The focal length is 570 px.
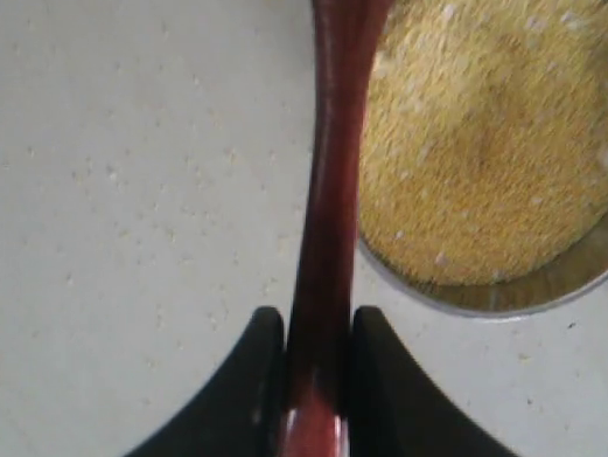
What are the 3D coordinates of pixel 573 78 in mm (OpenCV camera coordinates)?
(108, -60, 226)

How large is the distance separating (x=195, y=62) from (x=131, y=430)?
0.593ft

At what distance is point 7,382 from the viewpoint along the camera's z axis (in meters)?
0.283

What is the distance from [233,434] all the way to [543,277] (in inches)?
7.65

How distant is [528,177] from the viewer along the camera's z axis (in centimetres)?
23.6

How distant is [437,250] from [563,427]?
0.150 metres

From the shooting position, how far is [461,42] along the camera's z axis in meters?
0.216

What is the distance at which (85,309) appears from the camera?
27.7 cm

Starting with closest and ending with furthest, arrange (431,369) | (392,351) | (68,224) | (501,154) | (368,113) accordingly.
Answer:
(392,351) → (368,113) → (501,154) → (68,224) → (431,369)

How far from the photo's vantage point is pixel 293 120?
26.2cm

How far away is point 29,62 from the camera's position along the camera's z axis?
24.8 centimetres

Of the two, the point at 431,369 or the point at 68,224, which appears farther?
the point at 431,369

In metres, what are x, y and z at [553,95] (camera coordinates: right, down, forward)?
(0.101, -0.054, 0.229)

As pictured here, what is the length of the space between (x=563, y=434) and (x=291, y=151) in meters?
0.210

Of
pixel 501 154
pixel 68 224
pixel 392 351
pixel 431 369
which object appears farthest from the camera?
pixel 431 369

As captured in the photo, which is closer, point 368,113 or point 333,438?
point 333,438

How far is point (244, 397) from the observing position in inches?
3.29

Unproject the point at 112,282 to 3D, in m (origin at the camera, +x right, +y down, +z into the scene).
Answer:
(-0.089, 0.025, 0.275)

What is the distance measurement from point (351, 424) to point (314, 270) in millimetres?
28

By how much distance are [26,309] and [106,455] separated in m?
0.083

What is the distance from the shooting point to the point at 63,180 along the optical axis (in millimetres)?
262

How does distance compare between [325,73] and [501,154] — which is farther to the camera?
[501,154]

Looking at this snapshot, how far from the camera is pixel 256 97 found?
0.846 feet
